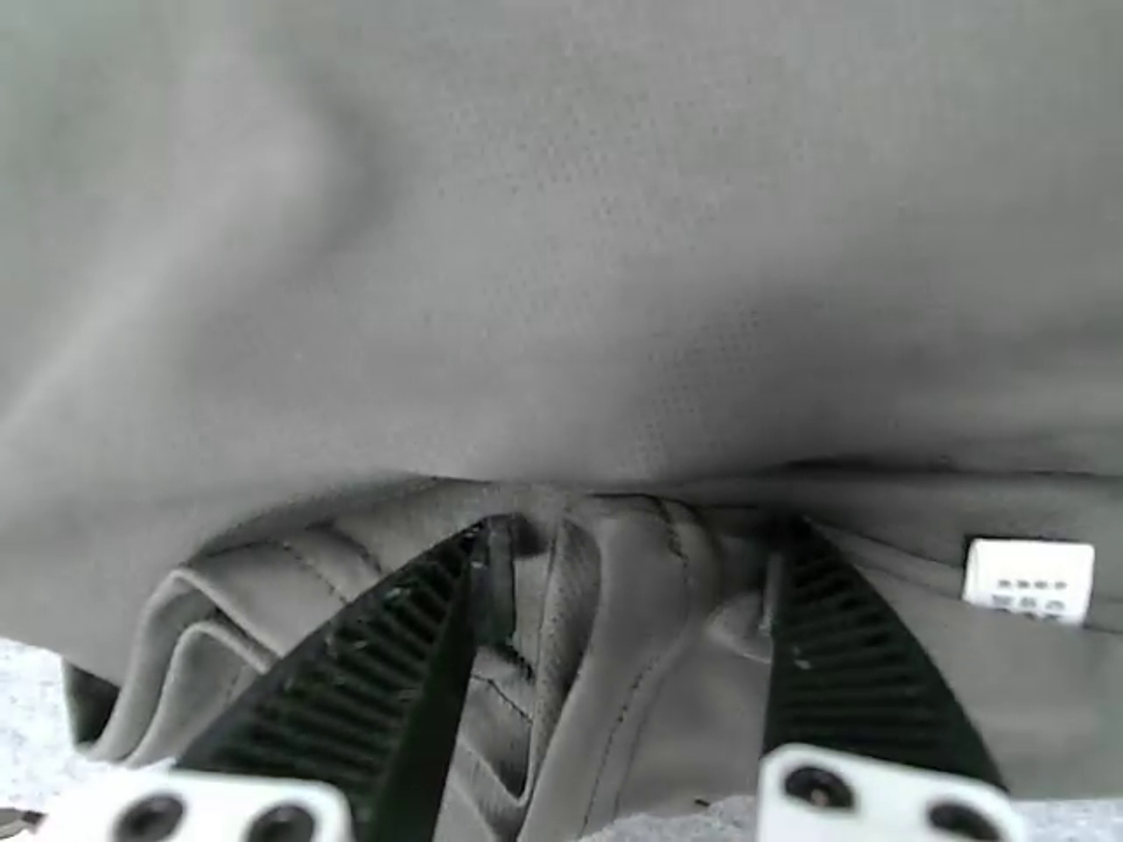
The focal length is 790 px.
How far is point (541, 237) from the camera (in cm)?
12.7
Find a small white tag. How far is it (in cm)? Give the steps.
Location: (1030, 581)
Edges: (965, 572), (1091, 585)
Apparent span = sqrt((1091 - 965)**2 + (585 - 572)**2) = 127 px
Actual span ~ 2.3 cm
Depth = focal length * actual span / apparent span = 790 * 2.3 / 127 = 14.3 cm
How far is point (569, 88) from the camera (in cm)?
11.7
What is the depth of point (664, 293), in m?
0.129
